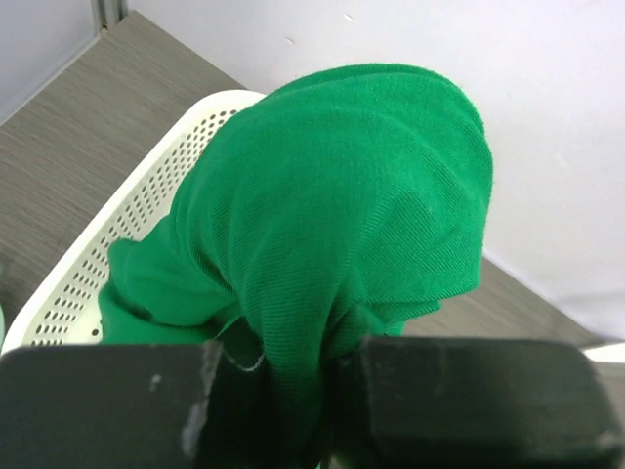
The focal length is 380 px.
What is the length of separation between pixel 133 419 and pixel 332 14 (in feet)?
1.340

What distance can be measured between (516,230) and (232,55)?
0.427 meters

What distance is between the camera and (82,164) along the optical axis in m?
0.407

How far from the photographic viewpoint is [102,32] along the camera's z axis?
468 millimetres

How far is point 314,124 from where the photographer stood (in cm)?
8.2

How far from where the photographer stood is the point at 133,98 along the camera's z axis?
44.8 centimetres

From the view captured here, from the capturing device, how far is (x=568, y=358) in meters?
0.035

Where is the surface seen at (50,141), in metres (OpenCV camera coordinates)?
(-0.278, -0.101, 0.401)

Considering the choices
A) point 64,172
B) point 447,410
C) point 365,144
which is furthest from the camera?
point 64,172

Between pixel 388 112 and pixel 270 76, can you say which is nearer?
pixel 388 112

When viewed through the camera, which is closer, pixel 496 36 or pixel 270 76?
pixel 496 36

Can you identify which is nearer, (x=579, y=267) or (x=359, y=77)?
(x=359, y=77)

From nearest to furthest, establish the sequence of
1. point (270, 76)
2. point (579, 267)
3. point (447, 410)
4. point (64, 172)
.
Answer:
point (447, 410) < point (64, 172) < point (270, 76) < point (579, 267)

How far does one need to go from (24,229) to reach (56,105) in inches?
5.63

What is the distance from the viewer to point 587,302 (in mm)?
564

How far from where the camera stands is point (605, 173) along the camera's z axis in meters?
0.381

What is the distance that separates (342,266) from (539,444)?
47 mm

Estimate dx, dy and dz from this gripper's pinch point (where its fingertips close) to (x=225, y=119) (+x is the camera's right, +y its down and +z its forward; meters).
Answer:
(-0.092, -0.145, 0.265)

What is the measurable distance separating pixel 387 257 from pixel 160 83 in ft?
1.562

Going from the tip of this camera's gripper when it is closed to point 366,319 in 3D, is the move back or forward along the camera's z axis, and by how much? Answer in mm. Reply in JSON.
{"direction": "back", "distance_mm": 71}

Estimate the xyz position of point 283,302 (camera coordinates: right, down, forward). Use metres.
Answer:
(-0.006, 0.012, 0.073)

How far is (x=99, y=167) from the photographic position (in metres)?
0.412

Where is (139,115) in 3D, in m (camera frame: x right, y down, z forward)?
(-0.203, -0.141, 0.445)

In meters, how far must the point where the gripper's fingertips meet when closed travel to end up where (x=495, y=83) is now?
0.313

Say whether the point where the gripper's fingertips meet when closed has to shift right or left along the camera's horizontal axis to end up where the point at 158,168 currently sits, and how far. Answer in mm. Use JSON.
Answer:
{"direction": "left", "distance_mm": 142}

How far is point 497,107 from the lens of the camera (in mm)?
374

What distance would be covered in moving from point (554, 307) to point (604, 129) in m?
0.359
